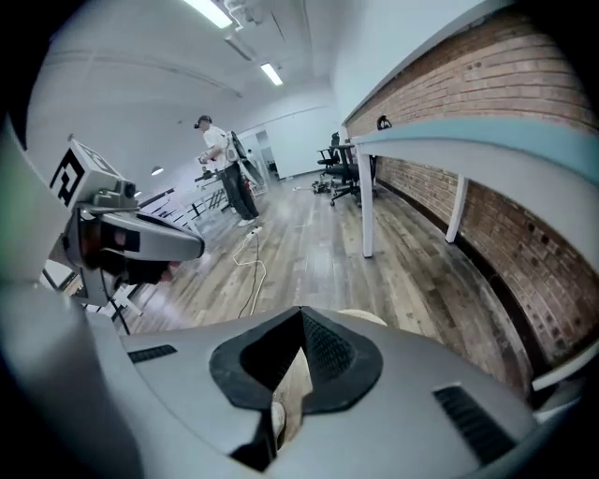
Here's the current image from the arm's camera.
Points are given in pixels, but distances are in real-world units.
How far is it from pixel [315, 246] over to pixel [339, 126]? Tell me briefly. approx 4.79 meters
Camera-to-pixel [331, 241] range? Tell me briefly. Approximately 1.24 meters.
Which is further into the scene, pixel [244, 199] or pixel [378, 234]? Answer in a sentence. That would be pixel [244, 199].
